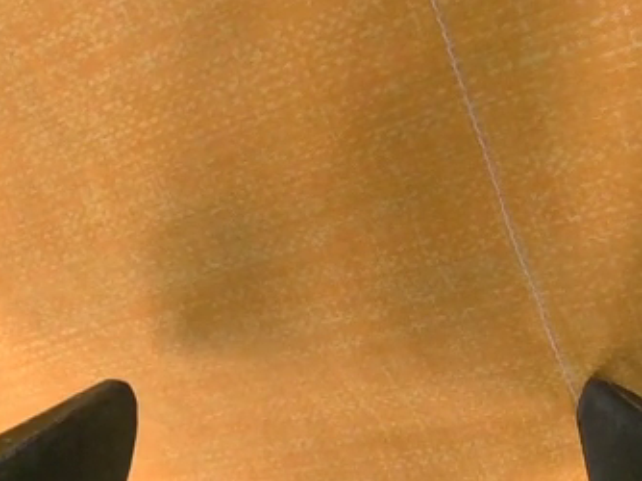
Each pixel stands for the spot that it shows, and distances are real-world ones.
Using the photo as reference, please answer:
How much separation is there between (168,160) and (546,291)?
0.246ft

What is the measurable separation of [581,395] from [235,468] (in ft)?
0.281

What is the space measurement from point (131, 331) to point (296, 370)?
0.039m

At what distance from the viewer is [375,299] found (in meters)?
0.146

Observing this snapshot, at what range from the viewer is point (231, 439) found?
17.7 centimetres

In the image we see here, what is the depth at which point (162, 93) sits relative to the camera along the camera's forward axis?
0.140 meters

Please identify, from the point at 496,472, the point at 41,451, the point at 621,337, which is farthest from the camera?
the point at 496,472

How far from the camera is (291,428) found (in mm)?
170

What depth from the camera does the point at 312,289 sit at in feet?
0.491

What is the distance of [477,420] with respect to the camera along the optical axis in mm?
152

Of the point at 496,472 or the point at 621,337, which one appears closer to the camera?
the point at 621,337

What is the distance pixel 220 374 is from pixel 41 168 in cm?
5.7

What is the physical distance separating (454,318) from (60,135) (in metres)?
0.084

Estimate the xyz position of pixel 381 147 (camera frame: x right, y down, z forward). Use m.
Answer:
(0.011, -0.016, 0.131)

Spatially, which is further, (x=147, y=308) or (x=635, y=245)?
(x=147, y=308)

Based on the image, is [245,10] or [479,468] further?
[479,468]

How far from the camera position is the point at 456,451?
0.518ft

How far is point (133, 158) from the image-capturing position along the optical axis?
0.149m

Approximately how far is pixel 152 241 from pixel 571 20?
0.091 m

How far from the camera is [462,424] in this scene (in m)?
0.154

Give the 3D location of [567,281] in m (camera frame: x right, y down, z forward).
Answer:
(0.044, 0.007, 0.131)

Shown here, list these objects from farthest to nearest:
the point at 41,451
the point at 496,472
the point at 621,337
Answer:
the point at 496,472 > the point at 621,337 > the point at 41,451

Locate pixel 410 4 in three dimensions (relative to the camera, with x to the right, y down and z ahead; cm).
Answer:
(1.4, -3.6, 11.9)
